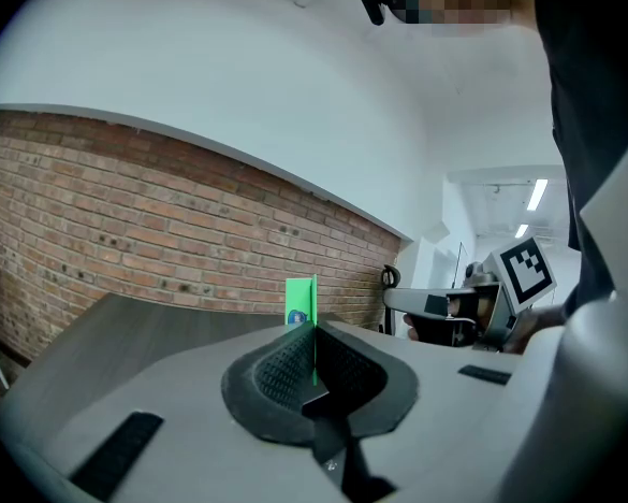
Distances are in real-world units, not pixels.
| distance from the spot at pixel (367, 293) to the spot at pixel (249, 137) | 1.239 meters |
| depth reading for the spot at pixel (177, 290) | 0.546 meters |
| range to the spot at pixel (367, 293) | 1.216 meters |
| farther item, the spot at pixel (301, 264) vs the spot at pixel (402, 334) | The spot at pixel (402, 334) |
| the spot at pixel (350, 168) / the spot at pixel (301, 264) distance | 0.586 meters |
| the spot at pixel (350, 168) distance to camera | 0.788 meters |
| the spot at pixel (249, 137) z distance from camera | 0.502 meters |
